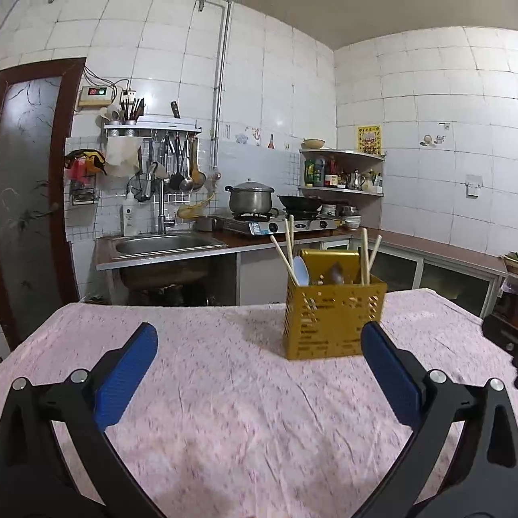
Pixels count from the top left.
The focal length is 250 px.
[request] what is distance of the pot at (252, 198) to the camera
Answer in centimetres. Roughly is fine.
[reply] About 132 centimetres from the camera.
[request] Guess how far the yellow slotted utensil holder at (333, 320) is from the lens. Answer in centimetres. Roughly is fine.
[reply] Somewhere near 35 centimetres.
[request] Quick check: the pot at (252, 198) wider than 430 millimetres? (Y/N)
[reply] N.
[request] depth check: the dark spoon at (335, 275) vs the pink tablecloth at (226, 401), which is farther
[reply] That's the dark spoon.
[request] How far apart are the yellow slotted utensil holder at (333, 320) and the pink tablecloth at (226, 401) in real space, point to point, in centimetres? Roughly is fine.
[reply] 19 centimetres or so.
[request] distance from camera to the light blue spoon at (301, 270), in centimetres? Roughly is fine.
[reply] It's about 40 centimetres away.
